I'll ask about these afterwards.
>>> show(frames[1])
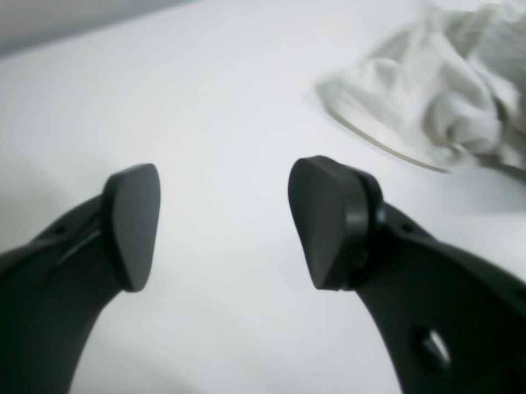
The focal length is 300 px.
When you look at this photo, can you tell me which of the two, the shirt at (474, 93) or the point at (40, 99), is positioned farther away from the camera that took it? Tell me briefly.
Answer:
The point at (40, 99).
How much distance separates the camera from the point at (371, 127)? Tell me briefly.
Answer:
Depth: 31.9 centimetres.
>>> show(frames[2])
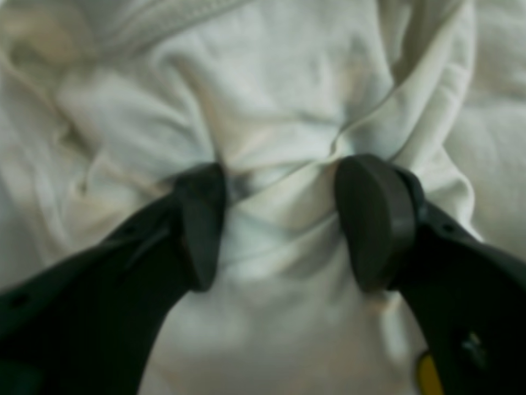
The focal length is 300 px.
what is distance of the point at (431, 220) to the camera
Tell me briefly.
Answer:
It's 7.6 centimetres away.
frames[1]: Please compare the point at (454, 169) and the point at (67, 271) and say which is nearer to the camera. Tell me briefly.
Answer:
Pretty sure it's the point at (67, 271).
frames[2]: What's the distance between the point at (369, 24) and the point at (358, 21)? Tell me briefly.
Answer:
roughly 0.4 centimetres
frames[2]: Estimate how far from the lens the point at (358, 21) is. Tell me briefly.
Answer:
Its depth is about 10.4 centimetres.
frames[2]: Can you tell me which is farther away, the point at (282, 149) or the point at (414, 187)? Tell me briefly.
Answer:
Farther: the point at (282, 149)
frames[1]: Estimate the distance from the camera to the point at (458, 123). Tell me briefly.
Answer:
Roughly 29.8 centimetres from the viewpoint.
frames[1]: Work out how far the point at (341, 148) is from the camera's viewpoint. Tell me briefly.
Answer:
Its depth is about 31.1 centimetres.
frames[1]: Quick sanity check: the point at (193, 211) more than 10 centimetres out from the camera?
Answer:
yes
